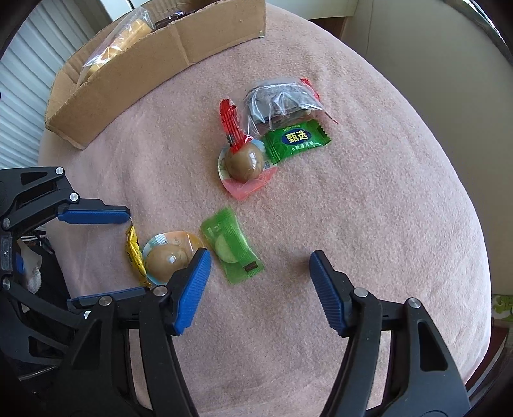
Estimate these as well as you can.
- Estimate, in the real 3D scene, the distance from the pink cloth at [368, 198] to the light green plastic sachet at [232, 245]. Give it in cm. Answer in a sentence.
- The distance is about 10.0 cm.
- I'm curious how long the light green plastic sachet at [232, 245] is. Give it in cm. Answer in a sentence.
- It's 4.7 cm long.
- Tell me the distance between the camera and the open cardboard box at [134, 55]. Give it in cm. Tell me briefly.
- 10.3 cm or so.
